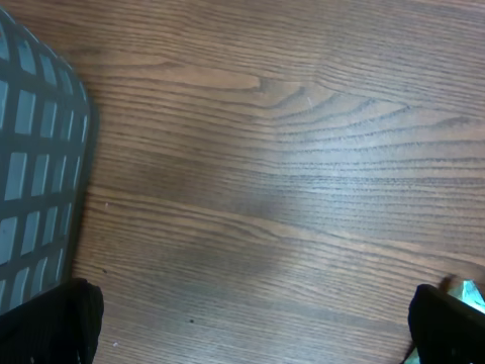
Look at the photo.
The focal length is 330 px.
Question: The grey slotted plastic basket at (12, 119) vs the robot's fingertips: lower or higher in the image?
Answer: Higher.

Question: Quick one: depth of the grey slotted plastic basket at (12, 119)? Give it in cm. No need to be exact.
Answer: 17 centimeters.

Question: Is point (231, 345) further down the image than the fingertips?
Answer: Yes.

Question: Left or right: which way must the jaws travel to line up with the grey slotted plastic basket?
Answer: Left.

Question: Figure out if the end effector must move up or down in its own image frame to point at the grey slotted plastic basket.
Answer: Up.

